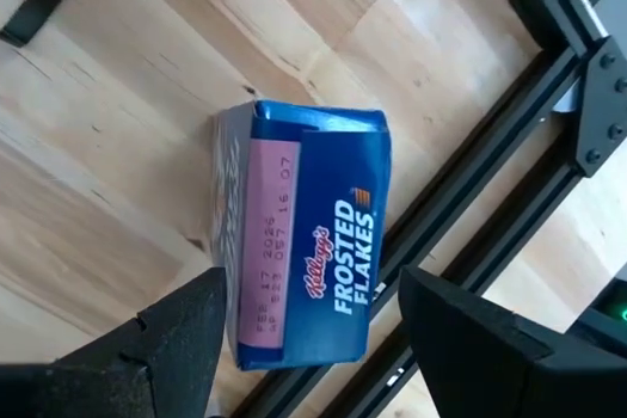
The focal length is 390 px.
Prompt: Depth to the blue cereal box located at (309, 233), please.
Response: 10 centimetres

